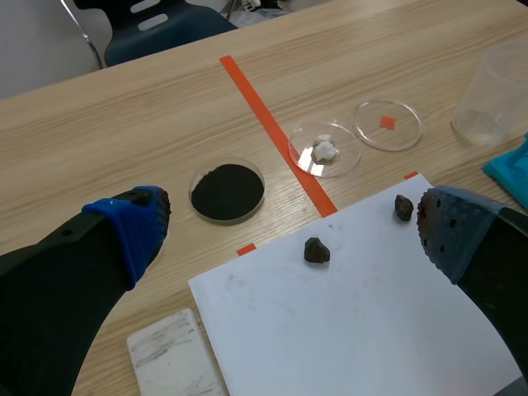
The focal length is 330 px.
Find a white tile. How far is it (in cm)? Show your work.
Location: (174, 351)
Edges: (137, 382), (209, 350)
Span in the image = √((209 - 137)² + (382 - 350)²) = 79 px
Real span ≈ 6.3 cm
Depth = focal length · real span / span in the image = 330 · 6.3 / 79 = 26.3 cm
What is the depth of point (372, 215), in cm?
36.0
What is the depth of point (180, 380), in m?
0.268
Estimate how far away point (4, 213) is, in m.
0.370
